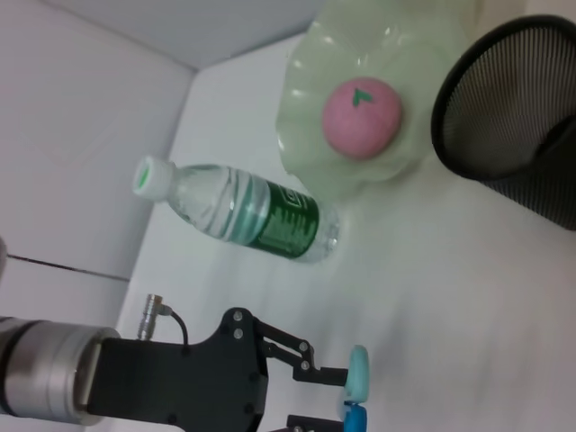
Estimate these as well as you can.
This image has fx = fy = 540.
depth at the fruit plate at (396, 54) ... 0.485 meters
the peach at (362, 118) depth ... 0.427 meters
direct distance the fruit plate at (396, 54)–the peach at (362, 118) ... 0.096 meters
the spot at pixel (539, 99) range from camera ... 0.311 meters
distance camera to the spot at pixel (171, 383) ... 0.296 meters
